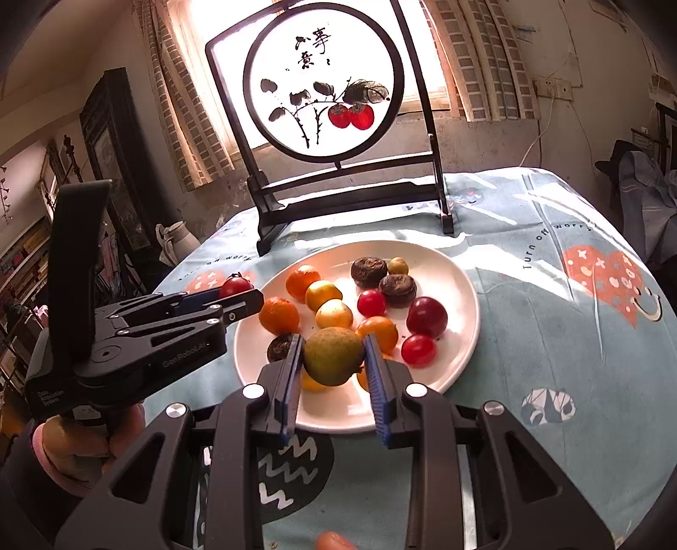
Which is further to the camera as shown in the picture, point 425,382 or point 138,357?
point 425,382

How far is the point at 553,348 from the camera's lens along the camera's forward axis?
163 mm

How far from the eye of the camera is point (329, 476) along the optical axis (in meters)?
0.157

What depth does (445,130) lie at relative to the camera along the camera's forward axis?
82.9 cm

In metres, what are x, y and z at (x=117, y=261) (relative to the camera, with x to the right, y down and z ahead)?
(-1.589, -0.105, 1.401)

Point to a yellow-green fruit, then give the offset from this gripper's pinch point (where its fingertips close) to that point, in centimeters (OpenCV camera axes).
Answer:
(332, 355), offset (-0.2, -0.3, -2.3)

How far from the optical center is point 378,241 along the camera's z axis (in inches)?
13.66

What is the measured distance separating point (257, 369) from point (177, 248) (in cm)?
94.4

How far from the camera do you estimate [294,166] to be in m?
1.081

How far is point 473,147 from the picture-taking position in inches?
32.72

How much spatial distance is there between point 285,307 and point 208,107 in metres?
1.180

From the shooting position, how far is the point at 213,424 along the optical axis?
0.203ft

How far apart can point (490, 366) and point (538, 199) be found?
0.351 metres

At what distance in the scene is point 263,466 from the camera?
17.5cm

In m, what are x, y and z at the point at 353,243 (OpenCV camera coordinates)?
(0.025, -0.045, 0.359)

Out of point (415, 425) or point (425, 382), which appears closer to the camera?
point (415, 425)

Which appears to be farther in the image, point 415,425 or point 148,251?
point 148,251

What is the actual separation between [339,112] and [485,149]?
778 millimetres
